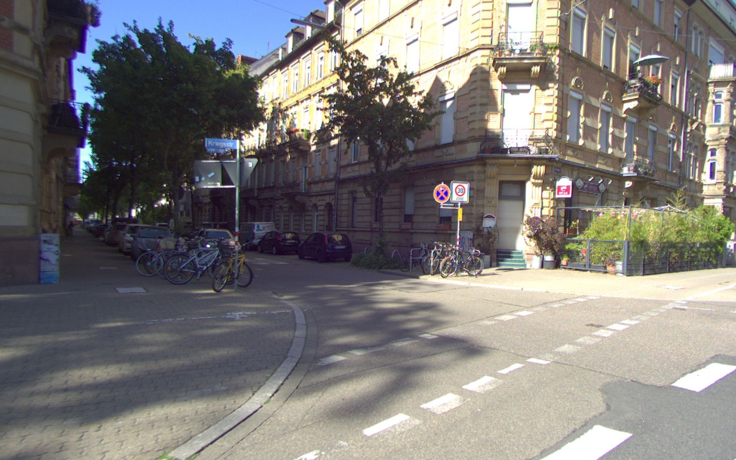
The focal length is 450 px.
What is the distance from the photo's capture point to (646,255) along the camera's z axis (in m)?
16.4

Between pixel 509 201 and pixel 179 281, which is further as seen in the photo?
pixel 509 201

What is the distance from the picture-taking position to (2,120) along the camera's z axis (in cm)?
938

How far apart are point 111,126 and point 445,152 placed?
18.4m

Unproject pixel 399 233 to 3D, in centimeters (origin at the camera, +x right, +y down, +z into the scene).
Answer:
(164, 18, 2365)

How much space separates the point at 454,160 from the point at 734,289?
10.9 m

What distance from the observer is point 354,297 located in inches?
395

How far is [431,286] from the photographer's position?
40.7 feet

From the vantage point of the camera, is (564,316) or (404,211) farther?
(404,211)

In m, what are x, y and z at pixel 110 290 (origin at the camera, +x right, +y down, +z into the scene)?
(-5.16, 1.16, 9.27)

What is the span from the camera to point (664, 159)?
25.2 meters

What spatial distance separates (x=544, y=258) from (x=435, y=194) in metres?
6.28

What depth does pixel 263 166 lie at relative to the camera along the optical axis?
41998 mm

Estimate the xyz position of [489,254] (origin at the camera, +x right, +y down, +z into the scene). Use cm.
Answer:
(500, 97, 1822)

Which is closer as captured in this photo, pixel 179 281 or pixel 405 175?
pixel 179 281

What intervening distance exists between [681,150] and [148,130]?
28.6 metres

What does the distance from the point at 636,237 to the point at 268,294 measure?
13.7 m

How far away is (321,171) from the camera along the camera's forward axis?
31.6 m

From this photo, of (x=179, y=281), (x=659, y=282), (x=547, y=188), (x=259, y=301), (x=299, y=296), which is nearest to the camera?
(x=259, y=301)

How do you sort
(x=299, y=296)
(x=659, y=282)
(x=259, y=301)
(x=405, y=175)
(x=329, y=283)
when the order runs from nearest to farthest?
(x=259, y=301)
(x=299, y=296)
(x=329, y=283)
(x=659, y=282)
(x=405, y=175)

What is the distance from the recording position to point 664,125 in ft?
82.1

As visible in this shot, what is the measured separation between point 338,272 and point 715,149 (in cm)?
2825

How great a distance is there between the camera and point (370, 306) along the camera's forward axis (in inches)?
350
